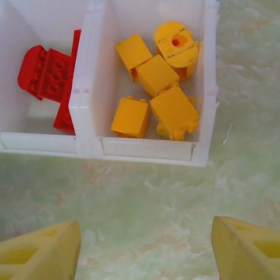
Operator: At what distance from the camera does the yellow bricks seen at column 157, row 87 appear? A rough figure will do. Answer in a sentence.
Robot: The distance from the camera to the yellow bricks seen at column 157, row 87 is 0.25 metres.
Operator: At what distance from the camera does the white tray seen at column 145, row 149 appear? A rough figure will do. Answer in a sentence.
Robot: The distance from the camera to the white tray seen at column 145, row 149 is 0.23 metres.
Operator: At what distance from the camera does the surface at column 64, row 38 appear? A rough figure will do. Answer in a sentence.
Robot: The distance from the camera to the surface at column 64, row 38 is 0.31 metres.
